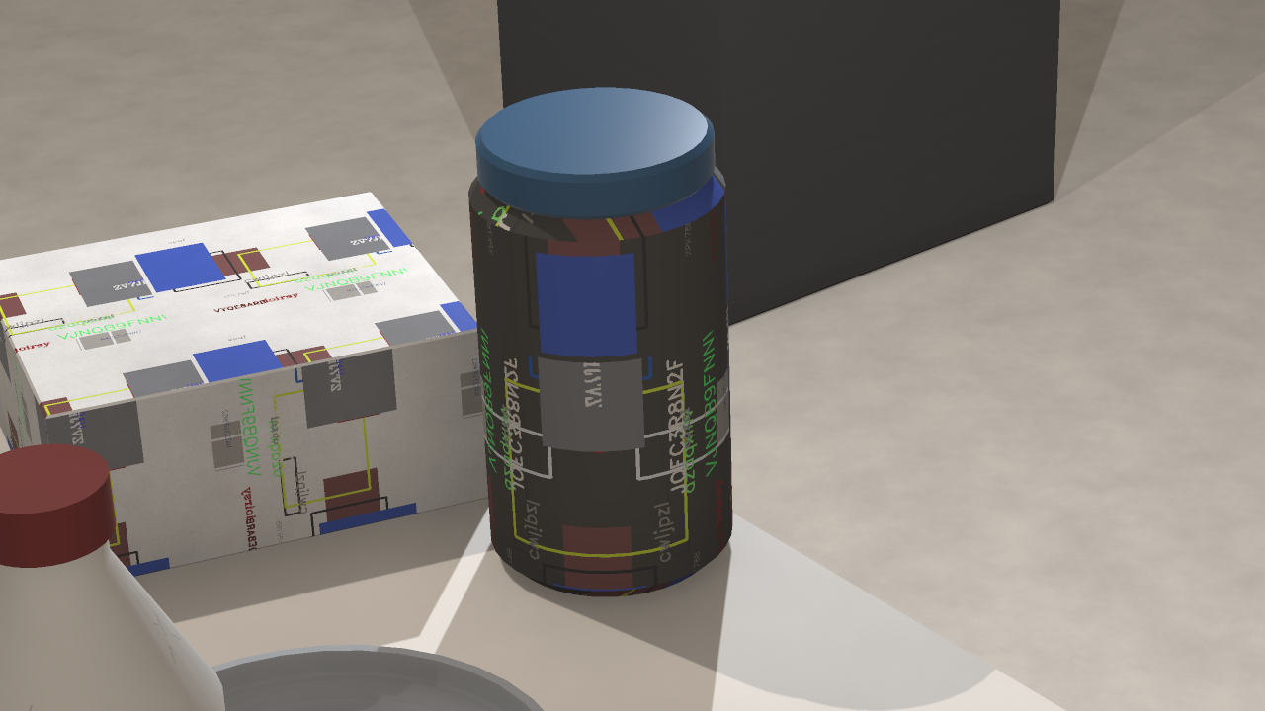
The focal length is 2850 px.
Q: I want the one farther from the camera, the spot at (74,205) or the box located at (248,377).
A: spot at (74,205)
Q: Camera-to-jar located at (603,339) range, in meters? Number only.
A: 0.87
Q: Tell me the distance from the viewpoint to the spot at (127,336). Use meters. Number only.
A: 0.96
Q: Next: depth of the spot at (876,268) minus depth of the spot at (468,691). Use meters. Number only.
A: 1.84
